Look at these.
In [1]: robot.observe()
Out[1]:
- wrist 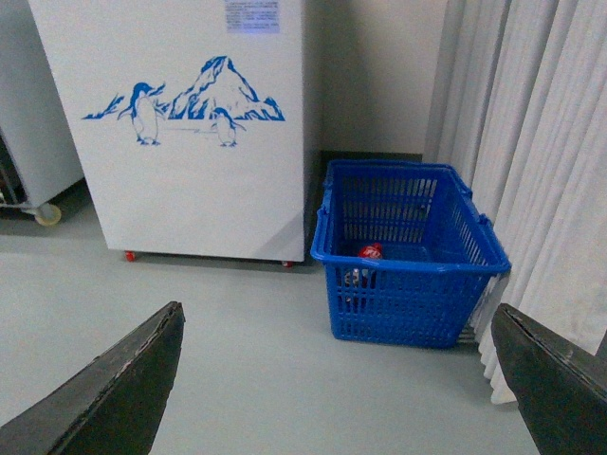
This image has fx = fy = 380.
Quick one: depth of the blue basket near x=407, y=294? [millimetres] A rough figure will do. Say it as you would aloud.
Seven hundred seventeen millimetres
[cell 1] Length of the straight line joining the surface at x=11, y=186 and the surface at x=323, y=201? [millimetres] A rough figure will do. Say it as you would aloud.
Nine hundred eighteen millimetres
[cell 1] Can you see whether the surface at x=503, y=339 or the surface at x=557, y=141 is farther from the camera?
The surface at x=557, y=141
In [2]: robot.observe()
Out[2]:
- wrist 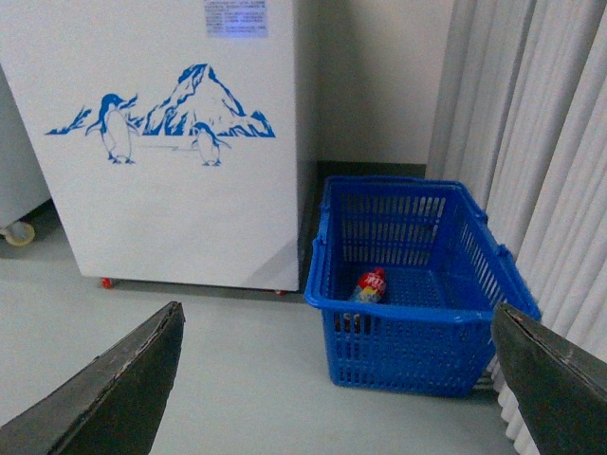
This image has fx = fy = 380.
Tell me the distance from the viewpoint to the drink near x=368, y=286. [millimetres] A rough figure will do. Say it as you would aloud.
Eight hundred sixty-three millimetres
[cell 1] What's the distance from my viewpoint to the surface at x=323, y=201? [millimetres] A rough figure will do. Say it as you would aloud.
Eight hundred twenty-two millimetres
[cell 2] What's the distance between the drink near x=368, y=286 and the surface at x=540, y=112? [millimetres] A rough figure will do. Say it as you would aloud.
Four hundred eighty-three millimetres
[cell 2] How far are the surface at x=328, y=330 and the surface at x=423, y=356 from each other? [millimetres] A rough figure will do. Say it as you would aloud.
One hundred sixty-seven millimetres
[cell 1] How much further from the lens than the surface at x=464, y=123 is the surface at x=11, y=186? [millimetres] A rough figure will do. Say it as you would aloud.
Two hundred millimetres
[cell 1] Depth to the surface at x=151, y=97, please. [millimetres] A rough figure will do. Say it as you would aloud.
Seven hundred seventy-two millimetres
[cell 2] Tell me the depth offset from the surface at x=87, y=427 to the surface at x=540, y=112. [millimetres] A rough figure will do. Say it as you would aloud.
Four hundred sixty-nine millimetres
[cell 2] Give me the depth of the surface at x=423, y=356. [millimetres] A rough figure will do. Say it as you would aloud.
Six hundred thirty-two millimetres
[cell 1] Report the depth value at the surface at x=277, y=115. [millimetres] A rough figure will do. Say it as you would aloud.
Seven hundred seventy millimetres
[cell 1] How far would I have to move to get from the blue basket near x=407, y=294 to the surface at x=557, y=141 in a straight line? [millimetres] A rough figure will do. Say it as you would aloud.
Three hundred fifty-two millimetres
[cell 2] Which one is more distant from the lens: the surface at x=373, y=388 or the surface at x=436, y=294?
The surface at x=436, y=294
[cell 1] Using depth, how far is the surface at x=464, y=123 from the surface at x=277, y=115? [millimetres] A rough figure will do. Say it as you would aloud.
Four hundred thirty-nine millimetres
